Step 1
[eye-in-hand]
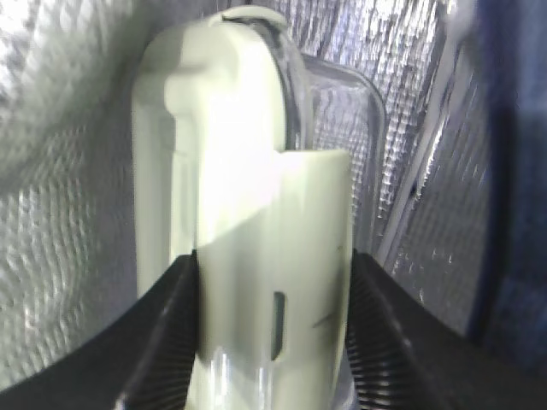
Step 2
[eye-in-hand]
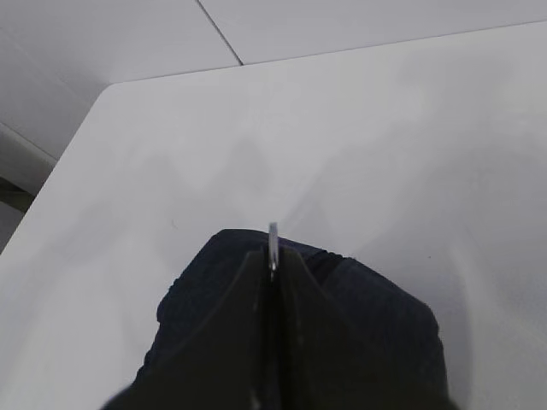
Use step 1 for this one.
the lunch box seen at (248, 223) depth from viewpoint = 9.2 cm
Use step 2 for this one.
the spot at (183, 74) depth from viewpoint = 67.4 cm
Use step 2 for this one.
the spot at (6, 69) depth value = 83.1 cm
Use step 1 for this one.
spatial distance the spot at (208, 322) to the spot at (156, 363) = 3.1 cm
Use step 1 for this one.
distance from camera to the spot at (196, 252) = 11.1 cm
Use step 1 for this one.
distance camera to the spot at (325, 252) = 9.5 cm
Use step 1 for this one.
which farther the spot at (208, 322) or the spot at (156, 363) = The spot at (208, 322)
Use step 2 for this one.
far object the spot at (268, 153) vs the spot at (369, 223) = The spot at (268, 153)
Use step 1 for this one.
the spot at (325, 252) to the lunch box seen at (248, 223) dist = 1.9 cm
